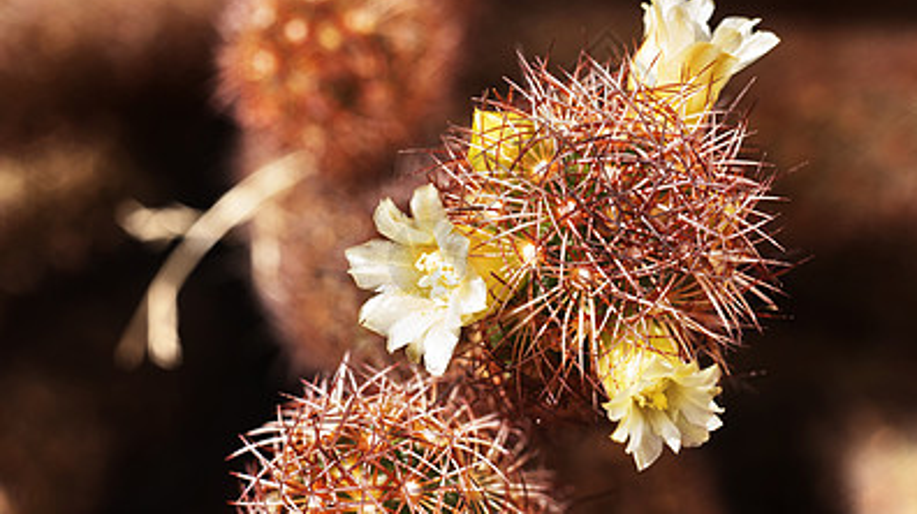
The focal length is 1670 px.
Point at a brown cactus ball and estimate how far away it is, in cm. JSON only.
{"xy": [339, 52], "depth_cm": 19.4}
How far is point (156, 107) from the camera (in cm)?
25.4
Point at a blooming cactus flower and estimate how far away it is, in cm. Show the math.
Pixel: (417, 281)
Opposite edges: (413, 193), (436, 373)
Size in the image = sqrt((436 - 413)^2 + (373 - 193)^2) = 181 px
Physical size: about 1.4 cm
Depth = focal length * physical size / size in the image = 1670 * 1.4 / 181 = 12.9 cm
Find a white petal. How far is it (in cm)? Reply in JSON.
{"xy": [380, 265], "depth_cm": 13.3}
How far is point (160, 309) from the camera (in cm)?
23.9
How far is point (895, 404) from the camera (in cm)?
25.4
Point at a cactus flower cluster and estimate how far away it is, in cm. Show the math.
Pixel: (593, 232)
Opposite edges: (445, 371), (765, 33)
Size in the image = sqrt((765 - 445)^2 + (371 - 33)^2) = 465 px
Physical size: about 3.7 cm
Depth = focal length * physical size / size in the image = 1670 * 3.7 / 465 = 13.3 cm
